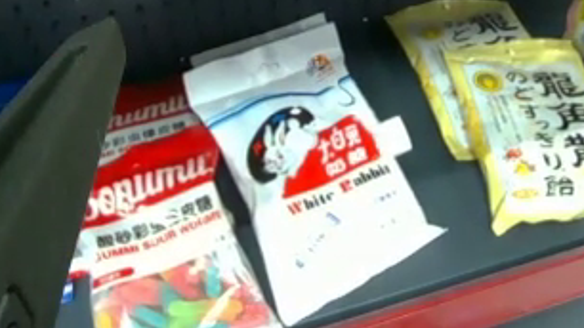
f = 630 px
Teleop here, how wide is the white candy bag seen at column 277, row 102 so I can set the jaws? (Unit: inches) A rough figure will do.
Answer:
5 in
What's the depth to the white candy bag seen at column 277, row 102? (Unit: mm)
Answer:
523 mm
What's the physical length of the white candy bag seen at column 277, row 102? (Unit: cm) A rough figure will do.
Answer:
21 cm
